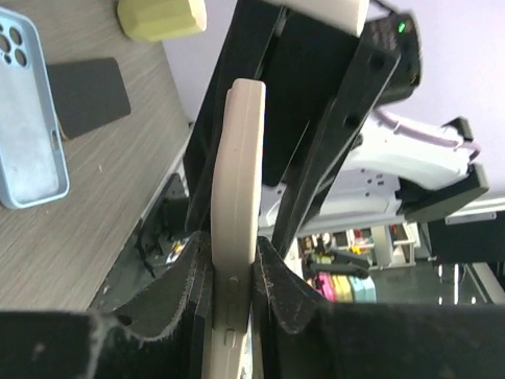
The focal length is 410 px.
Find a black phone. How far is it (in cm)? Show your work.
Pixel: (89, 92)
Edge pixels: (82, 61), (97, 127)
Apparent span = √((97 - 82)² + (127 - 61)²) = 68 px
Actual span ≈ 7.5 cm
Distance from the camera = focal length × actual span / apparent span = 410 × 7.5 / 68 = 45.2 cm
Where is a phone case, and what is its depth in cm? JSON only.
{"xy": [1, 46], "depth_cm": 34.7}
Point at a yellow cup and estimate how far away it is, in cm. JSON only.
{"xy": [163, 8], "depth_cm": 55.2}
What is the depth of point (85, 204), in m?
0.435
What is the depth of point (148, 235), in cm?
55.3
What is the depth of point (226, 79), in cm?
20.7
